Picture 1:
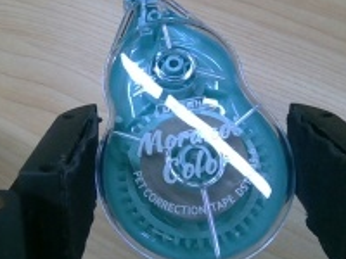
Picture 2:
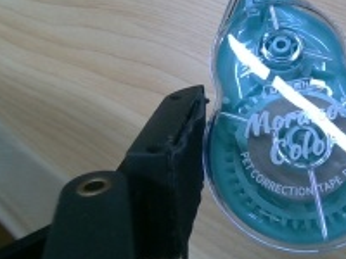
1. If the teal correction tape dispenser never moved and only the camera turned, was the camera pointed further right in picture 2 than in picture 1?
no
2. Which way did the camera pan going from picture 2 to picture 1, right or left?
right
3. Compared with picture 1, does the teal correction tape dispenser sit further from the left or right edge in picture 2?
left
